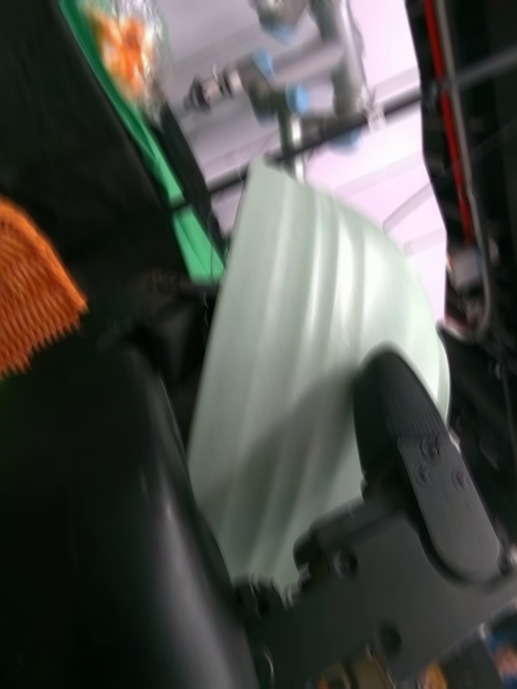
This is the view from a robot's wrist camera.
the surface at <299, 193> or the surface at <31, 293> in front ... The surface at <299, 193>.
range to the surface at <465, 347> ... 5.60 metres.
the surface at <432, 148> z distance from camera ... 4.45 metres.
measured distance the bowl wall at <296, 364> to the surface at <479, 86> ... 4.56 metres.
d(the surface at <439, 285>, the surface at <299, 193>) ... 2.45 metres.
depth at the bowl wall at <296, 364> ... 0.11 metres.
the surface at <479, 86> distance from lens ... 3.62 metres.
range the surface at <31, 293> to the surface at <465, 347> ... 6.06 metres.
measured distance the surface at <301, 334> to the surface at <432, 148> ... 5.13 metres.
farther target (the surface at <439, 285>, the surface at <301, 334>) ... The surface at <439, 285>.
